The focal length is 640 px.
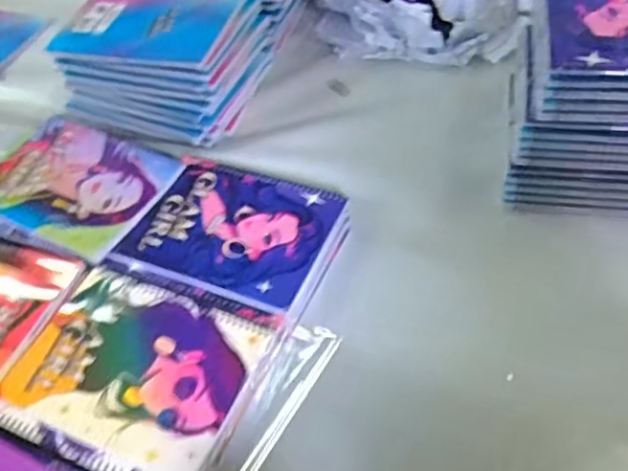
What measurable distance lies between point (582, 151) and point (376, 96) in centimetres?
28.1

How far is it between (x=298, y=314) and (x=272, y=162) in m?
0.206

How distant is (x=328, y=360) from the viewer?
55.9 centimetres

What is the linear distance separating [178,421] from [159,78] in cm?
37.9

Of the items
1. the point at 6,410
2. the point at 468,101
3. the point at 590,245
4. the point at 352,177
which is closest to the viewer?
the point at 6,410

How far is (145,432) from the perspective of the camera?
496mm

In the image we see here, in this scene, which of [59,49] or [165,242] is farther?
[59,49]

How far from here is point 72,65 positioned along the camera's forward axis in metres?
0.727

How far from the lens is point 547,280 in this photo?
609 millimetres

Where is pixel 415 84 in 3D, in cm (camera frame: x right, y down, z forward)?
(12.6, -18.6, 79.2)

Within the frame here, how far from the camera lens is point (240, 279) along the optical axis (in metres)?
0.586

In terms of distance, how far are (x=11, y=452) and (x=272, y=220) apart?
301 mm

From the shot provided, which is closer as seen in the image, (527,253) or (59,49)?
(527,253)

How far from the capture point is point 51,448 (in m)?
0.503

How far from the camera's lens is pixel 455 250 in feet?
2.087

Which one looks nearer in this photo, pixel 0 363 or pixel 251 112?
pixel 0 363

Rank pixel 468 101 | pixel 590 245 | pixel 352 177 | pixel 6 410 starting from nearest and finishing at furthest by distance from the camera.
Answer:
pixel 6 410, pixel 590 245, pixel 352 177, pixel 468 101

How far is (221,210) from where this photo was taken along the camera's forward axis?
2.111ft

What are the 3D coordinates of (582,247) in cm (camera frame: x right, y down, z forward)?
(25.8, 1.1, 61.8)

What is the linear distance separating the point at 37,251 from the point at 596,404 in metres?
0.532

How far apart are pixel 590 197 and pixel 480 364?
197 millimetres

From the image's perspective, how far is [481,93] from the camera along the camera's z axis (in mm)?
769

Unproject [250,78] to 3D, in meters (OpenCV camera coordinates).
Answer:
(-0.077, -0.188, 0.766)
